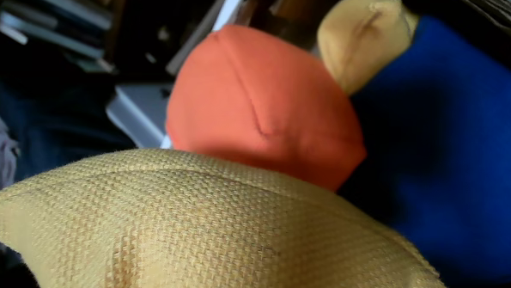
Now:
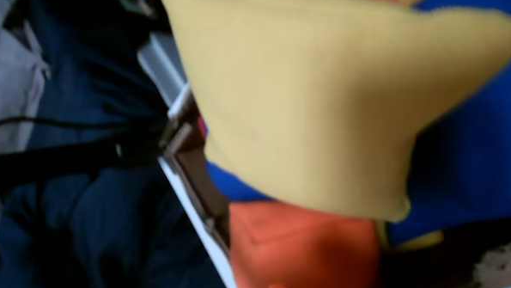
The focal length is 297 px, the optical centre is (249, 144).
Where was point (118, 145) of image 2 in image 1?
moved
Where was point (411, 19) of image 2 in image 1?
moved
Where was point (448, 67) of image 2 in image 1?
moved
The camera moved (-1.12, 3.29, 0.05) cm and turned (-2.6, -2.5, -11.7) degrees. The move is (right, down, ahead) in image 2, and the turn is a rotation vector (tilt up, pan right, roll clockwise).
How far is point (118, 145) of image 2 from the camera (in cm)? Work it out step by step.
Match in image 1: it moved, so can't triangulate
Depth ≈ 24.6 cm
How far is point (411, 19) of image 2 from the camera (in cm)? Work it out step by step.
Match in image 1: it moved, so can't triangulate
Depth ≈ 6.6 cm
